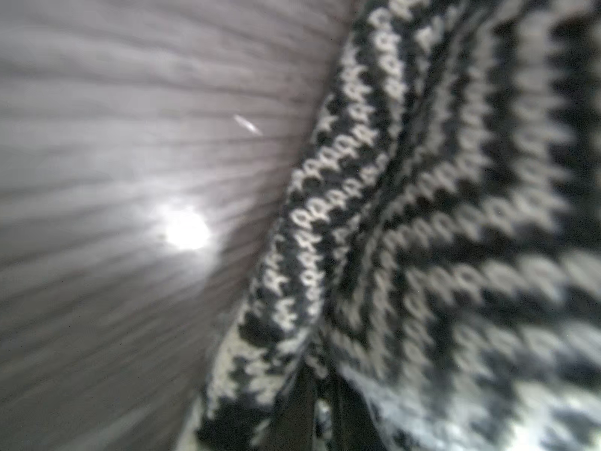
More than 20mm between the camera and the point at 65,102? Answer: yes
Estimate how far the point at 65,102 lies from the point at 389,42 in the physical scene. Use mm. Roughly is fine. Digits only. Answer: 63
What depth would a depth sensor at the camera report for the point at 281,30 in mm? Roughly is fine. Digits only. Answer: 48
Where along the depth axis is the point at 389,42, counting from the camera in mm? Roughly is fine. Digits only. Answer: 58
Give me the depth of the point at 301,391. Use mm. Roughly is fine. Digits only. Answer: 71
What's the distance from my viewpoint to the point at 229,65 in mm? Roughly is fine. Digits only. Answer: 44
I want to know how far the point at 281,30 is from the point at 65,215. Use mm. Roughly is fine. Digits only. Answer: 46
